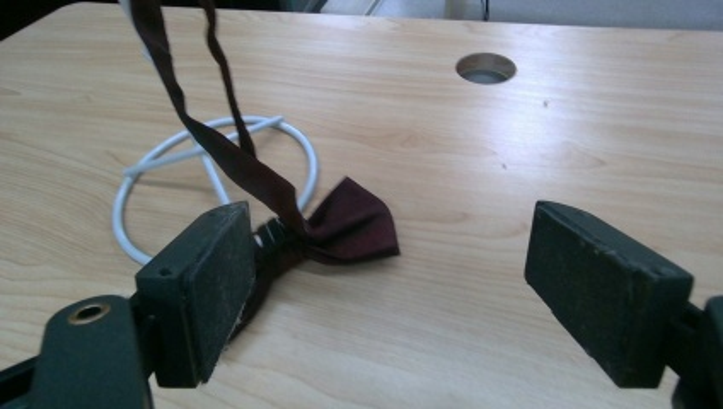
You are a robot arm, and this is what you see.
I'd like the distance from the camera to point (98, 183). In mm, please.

265 mm

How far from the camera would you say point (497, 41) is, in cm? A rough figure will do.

34 cm

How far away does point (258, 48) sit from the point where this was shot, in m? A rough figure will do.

0.37 m

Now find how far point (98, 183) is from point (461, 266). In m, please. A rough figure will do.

0.26 m

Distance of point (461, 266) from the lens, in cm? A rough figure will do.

20 cm

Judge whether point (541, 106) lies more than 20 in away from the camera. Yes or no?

no

